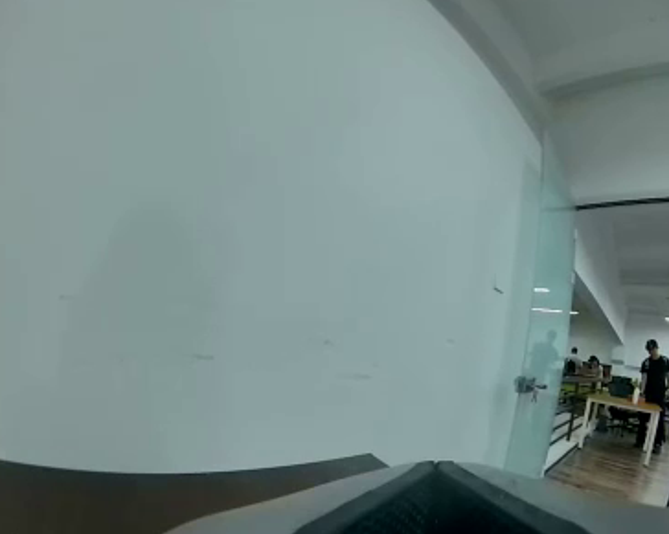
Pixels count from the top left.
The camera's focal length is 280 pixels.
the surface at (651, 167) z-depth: 51.1 inches
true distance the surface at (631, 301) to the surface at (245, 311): 229.2 inches
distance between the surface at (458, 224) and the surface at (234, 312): 33.6 inches
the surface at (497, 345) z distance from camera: 44.9 inches
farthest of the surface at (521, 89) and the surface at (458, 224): the surface at (521, 89)
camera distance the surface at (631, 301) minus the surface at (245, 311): 96.4 inches
